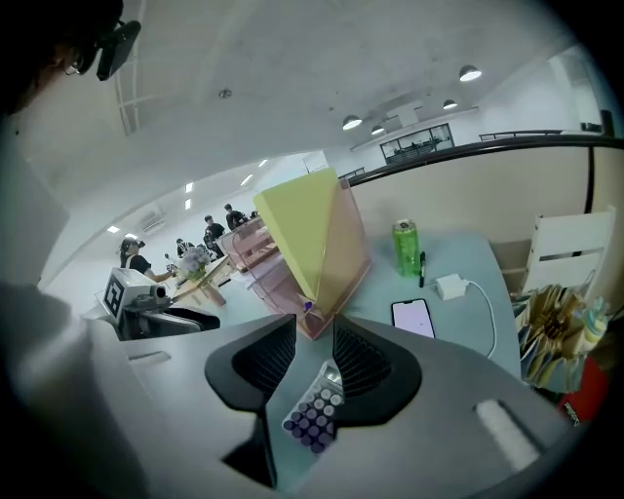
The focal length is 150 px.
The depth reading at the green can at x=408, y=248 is 31 centimeters.
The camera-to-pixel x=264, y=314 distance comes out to 46 centimeters.
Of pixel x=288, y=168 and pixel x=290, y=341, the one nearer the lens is pixel x=290, y=341.
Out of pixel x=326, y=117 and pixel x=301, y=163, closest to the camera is pixel x=326, y=117.
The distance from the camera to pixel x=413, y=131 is 422 centimeters.
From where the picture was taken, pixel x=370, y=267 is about 46 centimeters away.
